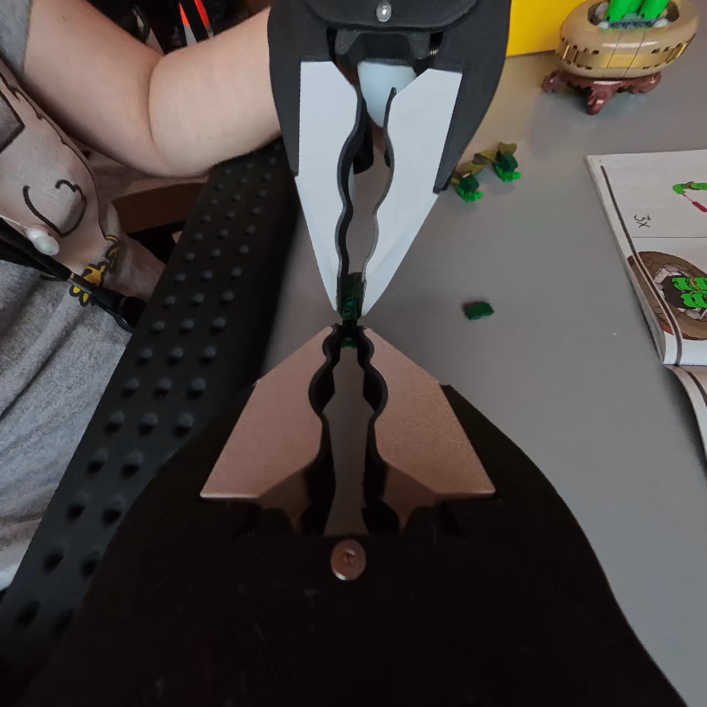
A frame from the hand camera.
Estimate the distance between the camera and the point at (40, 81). 23.9 cm
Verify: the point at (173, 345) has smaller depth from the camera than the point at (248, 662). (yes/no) no
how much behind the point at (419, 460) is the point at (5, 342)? 11.7 cm
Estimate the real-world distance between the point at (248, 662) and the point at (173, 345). 19.0 cm
